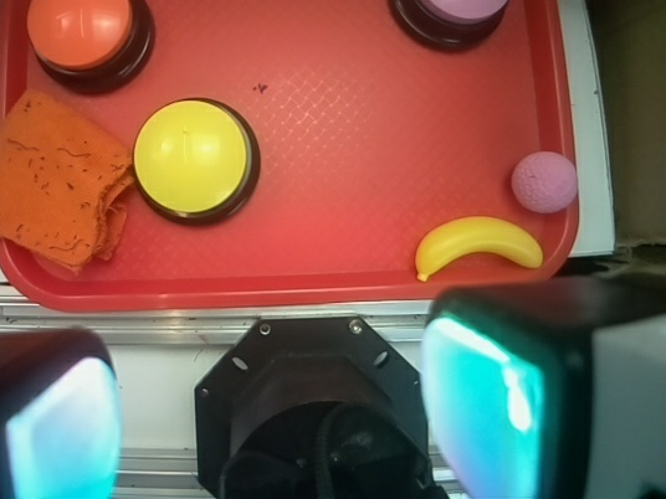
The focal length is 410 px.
Is the small pink ball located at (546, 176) wider than 2.2 in in width? Write 1 for yes and 0 for no.
0
Would moving the small pink ball left or right bring it to the horizontal centre of the image?
left
